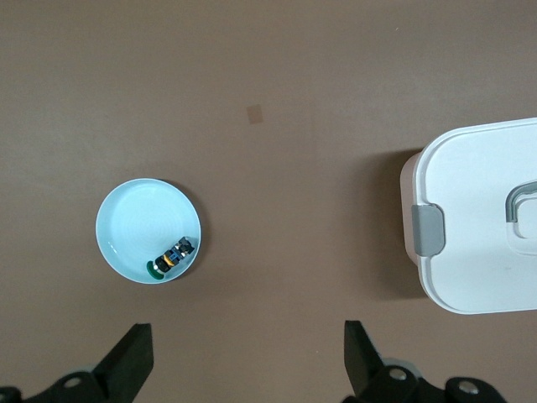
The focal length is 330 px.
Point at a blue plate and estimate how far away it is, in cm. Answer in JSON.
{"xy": [146, 214], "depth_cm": 57.1}
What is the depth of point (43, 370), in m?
0.62
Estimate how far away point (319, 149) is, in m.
0.54
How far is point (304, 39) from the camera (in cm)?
52.4
